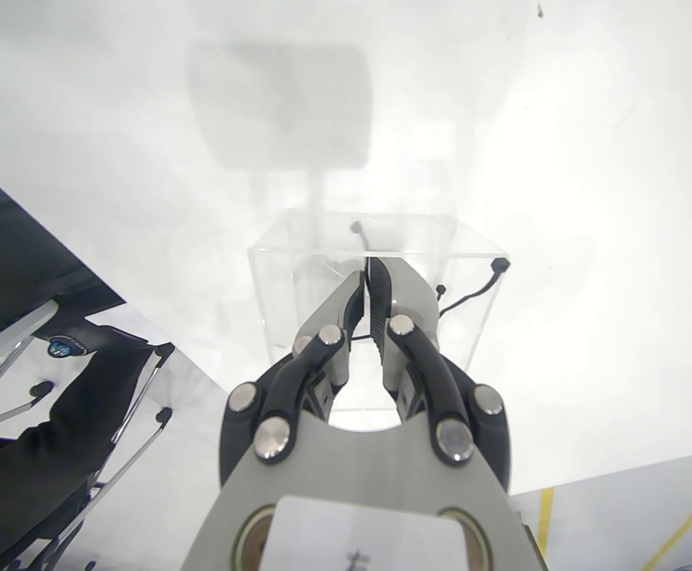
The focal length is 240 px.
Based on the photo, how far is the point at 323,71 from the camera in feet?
0.314

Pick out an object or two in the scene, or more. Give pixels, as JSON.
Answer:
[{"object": "thin black strand", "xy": [361, 235]}, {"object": "clear box", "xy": [302, 254]}]

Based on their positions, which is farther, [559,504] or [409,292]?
[559,504]

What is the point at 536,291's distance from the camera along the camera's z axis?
15.3 centimetres

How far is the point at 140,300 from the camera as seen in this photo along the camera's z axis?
14.6 centimetres

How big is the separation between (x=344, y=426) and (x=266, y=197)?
0.703 feet

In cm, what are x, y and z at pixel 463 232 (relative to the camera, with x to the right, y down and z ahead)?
(5.3, -1.9, 13.2)

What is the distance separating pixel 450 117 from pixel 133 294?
198 millimetres

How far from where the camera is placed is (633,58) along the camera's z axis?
0.097 meters

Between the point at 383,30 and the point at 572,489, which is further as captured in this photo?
the point at 572,489

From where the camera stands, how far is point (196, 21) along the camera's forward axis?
87 millimetres

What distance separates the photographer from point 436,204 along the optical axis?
124mm

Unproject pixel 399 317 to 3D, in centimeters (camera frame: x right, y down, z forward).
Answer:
(1.2, 1.8, 8.9)

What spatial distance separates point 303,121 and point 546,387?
26.2 centimetres

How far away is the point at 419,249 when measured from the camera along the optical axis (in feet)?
0.447

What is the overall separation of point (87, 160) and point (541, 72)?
0.199 meters

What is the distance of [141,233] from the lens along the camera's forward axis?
0.411 feet

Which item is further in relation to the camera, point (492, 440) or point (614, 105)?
point (614, 105)
